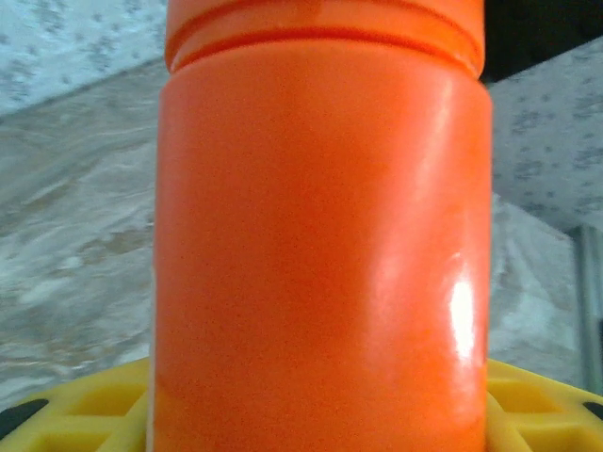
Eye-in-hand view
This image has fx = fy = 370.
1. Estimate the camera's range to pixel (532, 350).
It's 43 cm away.
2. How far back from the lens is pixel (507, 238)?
I'd say 55 cm.
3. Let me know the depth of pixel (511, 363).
Maybe 41 cm.
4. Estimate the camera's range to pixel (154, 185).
The depth is 42 cm.
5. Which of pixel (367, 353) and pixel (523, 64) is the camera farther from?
Pixel (523, 64), it's more distant.
